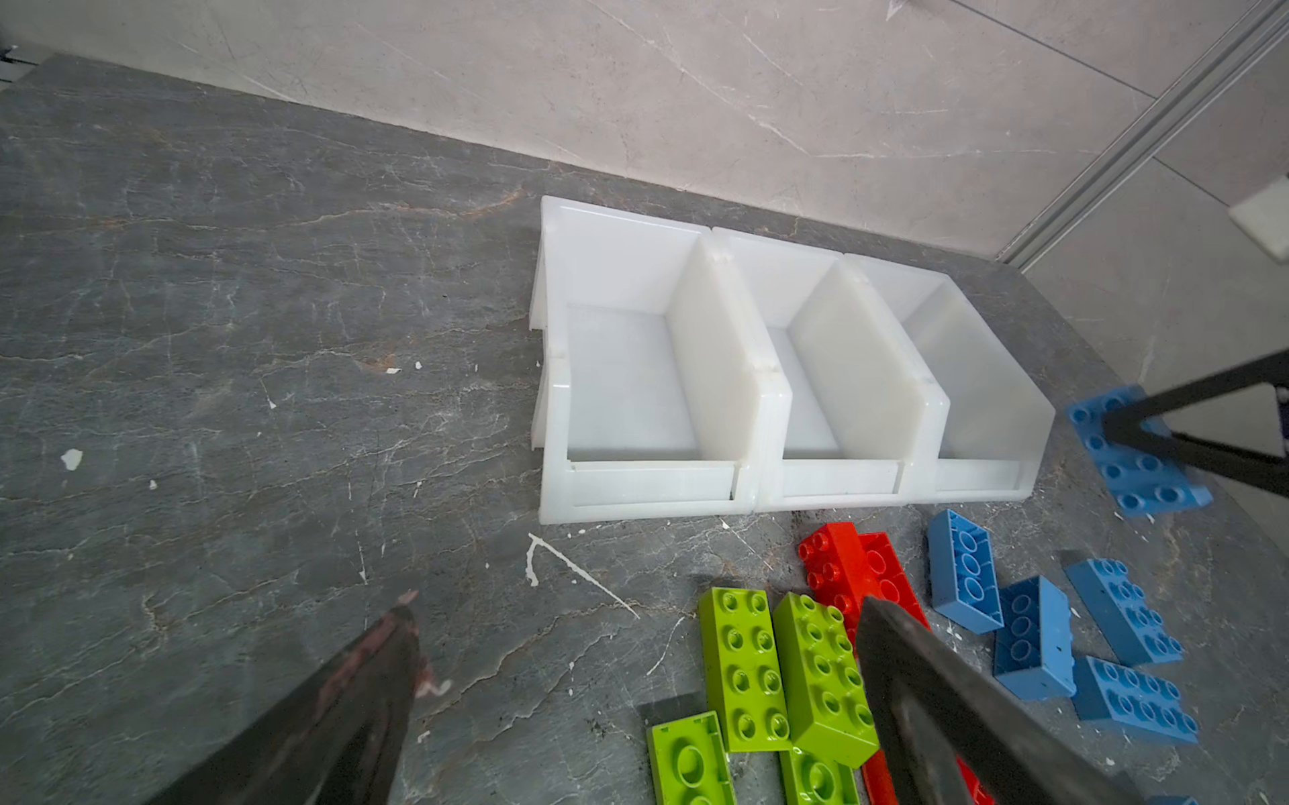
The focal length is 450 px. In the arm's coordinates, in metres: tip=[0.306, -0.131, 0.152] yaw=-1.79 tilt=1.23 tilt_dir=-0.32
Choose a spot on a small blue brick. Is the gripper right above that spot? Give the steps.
Small blue brick: at (964, 582)
Spot straight below the gripper: (547, 739)
Gap right in the picture ~ 0.247 m
Gap up in the picture ~ 0.079 m
Picture right, in the arm's axes = (cos(yaw), sin(yaw)) = (cos(-1.79), sin(-1.79)) = (-0.217, -0.976)
Picture up, in the arm's axes = (-sin(yaw), cos(yaw)) = (0.976, -0.217)
Move = gap right * picture right + gap up * picture up = 0.247 * (-0.217, -0.976) + 0.079 * (0.976, -0.217) = (0.024, -0.258) m
Target = tip + move = (0.306, -0.131) + (0.024, -0.258) = (0.330, -0.389) m
Length of the move = sqrt(0.024**2 + (-0.258)**2) = 0.259 m
Lined up (within 0.02 m)? 0.259 >= 0.02, so no
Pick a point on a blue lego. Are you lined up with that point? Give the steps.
Blue lego: at (1130, 624)
Spot straight below the gripper: (547, 739)
Gap right in the picture ~ 0.390 m
Gap up in the picture ~ 0.067 m
Picture right, in the arm's axes = (cos(yaw), sin(yaw)) = (cos(-1.79), sin(-1.79)) = (-0.217, -0.976)
Picture up, in the arm's axes = (-sin(yaw), cos(yaw)) = (0.976, -0.217)
Move = gap right * picture right + gap up * picture up = 0.390 * (-0.217, -0.976) + 0.067 * (0.976, -0.217) = (-0.019, -0.395) m
Target = tip + move = (0.306, -0.131) + (-0.019, -0.395) = (0.287, -0.526) m
Length of the move = sqrt((-0.019)**2 + (-0.395)**2) = 0.395 m
Lined up (within 0.02 m)? 0.395 >= 0.02, so no
